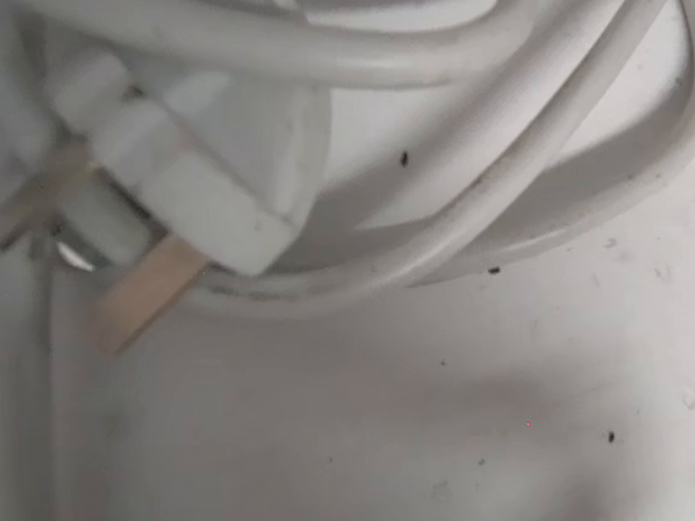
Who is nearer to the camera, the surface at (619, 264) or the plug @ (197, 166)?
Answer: plug @ (197, 166)
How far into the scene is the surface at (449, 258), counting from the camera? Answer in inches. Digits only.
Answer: 4.2
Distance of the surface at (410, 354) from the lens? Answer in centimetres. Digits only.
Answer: 10.9
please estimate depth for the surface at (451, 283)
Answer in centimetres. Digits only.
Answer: 11.0
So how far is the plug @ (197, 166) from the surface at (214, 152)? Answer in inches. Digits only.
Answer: 0.1
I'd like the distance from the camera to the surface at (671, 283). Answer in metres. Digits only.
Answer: 0.112
